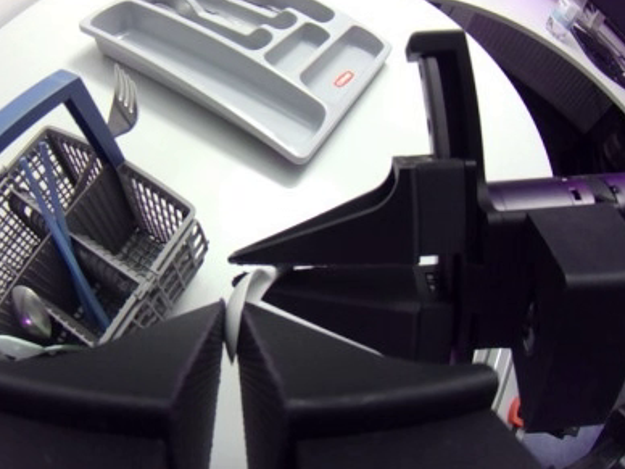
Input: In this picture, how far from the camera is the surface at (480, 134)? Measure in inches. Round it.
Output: About 4 in
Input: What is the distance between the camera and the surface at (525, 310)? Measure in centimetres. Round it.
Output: About 11 cm
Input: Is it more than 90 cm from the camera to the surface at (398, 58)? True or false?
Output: False
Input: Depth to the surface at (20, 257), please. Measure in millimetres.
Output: About 246 mm
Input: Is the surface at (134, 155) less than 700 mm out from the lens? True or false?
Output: True
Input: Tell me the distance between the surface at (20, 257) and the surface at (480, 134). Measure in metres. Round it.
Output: About 0.34 m
